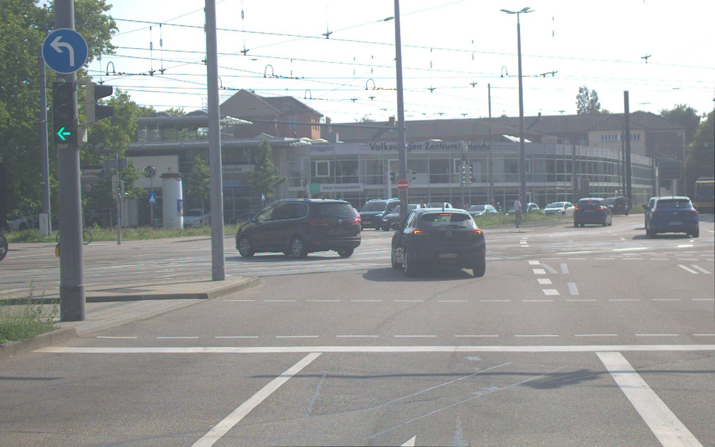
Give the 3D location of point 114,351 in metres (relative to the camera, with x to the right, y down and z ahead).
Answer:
(-2.51, 1.38, 13.34)

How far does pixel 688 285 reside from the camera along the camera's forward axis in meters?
24.5

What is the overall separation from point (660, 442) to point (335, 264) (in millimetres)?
23494

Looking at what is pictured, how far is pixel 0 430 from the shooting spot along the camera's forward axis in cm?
856

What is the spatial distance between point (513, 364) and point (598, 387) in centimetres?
156

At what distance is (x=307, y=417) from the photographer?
924cm

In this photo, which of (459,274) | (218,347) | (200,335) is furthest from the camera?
(459,274)

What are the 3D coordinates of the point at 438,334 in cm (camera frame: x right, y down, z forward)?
(99, 137, 1523)

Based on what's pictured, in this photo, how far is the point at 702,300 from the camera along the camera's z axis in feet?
67.9

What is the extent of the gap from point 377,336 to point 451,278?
11.6 m

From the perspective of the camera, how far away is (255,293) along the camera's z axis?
2200 cm

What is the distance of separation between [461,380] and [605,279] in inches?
607

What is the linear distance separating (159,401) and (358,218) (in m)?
26.2

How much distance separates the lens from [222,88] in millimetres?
24138

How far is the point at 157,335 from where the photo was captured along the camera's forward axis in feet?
49.8

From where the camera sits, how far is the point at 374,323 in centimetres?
1649

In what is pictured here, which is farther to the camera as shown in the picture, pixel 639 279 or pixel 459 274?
pixel 459 274

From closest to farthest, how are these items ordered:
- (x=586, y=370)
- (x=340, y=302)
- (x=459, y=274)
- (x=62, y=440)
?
(x=62, y=440), (x=586, y=370), (x=340, y=302), (x=459, y=274)

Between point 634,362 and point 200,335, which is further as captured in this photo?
point 200,335

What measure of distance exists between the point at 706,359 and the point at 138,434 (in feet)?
21.5

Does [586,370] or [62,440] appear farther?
[586,370]

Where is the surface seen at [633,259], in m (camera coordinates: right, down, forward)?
(6.99, 1.02, 32.06)

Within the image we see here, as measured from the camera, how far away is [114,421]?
29.4ft
